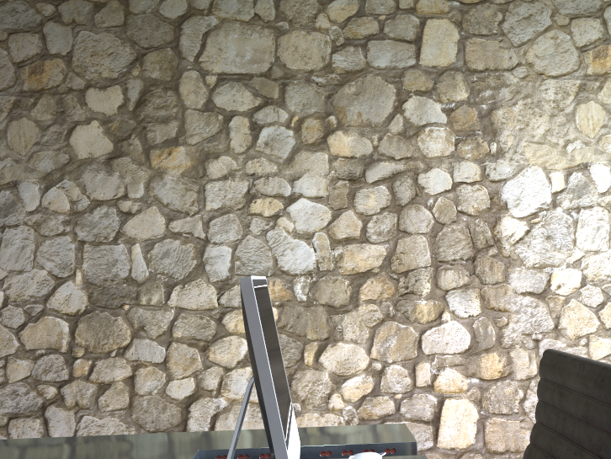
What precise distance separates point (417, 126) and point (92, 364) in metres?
1.74

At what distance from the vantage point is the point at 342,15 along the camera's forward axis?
131 inches

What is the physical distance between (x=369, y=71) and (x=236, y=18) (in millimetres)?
642

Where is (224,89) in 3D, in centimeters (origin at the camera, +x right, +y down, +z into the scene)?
(-36, -62, 329)

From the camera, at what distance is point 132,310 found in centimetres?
323

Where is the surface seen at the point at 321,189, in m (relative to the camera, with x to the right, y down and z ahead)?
(0.07, -0.17, 3.26)

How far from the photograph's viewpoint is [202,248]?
3251mm

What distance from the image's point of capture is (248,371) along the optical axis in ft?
10.5

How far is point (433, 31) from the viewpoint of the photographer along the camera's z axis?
330 centimetres

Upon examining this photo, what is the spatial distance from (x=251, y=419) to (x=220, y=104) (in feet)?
4.50

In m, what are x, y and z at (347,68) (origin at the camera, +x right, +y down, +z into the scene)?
(0.19, -0.72, 3.31)

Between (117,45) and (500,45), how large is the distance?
5.60 feet

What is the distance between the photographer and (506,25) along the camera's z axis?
3307 millimetres

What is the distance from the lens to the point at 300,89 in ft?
10.8

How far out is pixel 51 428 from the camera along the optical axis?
10.5 feet

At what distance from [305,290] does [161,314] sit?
24.7 inches

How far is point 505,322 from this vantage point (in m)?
3.22

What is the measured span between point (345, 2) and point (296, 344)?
153cm
